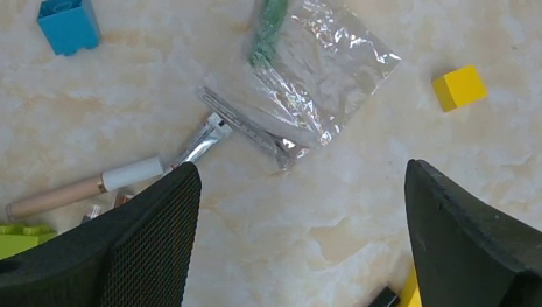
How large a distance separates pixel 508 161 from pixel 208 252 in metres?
0.229

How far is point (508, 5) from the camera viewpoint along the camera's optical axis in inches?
14.82

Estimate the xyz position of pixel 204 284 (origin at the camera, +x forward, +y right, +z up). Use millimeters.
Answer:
(357, -45, -88)

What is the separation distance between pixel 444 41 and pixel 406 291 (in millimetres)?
185

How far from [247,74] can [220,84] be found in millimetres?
21

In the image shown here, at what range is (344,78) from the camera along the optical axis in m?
0.368

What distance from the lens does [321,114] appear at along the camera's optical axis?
366mm

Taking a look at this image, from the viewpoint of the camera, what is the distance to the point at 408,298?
0.338m

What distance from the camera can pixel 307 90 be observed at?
1.204 feet

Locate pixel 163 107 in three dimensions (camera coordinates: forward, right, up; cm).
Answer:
(36.5, -7.6, 3.3)

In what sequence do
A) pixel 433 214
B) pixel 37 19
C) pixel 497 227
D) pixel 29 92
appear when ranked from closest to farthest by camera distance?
pixel 497 227 < pixel 433 214 < pixel 37 19 < pixel 29 92

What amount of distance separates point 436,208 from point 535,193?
0.977 ft

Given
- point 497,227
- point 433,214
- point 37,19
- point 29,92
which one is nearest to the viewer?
point 497,227

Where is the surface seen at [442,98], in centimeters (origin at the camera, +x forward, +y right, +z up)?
(36.2, 12.6, 4.0)

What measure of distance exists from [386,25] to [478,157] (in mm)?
120

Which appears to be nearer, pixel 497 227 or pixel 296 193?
pixel 497 227

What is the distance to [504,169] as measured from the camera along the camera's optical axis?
36.7cm

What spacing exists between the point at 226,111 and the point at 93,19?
4.48 inches

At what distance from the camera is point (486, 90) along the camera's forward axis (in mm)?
371

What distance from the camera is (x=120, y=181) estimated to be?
0.347 metres

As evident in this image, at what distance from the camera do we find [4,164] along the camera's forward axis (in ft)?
1.180

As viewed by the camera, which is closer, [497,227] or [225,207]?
[497,227]

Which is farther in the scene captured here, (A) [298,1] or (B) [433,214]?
(A) [298,1]
